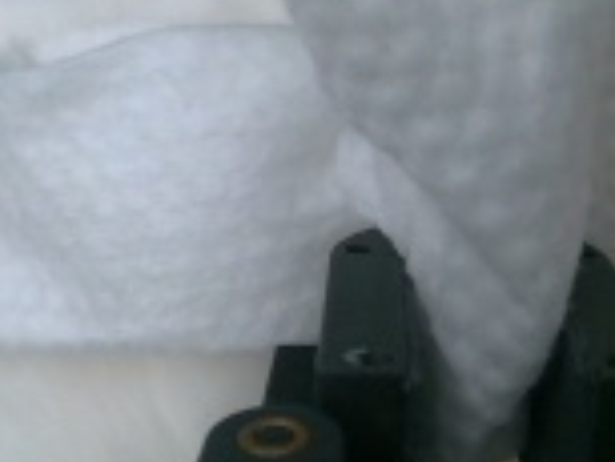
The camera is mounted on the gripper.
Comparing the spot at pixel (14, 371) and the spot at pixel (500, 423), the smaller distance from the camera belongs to the spot at pixel (500, 423).
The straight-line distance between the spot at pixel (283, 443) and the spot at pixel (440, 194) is 1 in.
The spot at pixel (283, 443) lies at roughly 3 in from the camera.
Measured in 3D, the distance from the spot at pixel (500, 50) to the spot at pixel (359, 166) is 1 in.
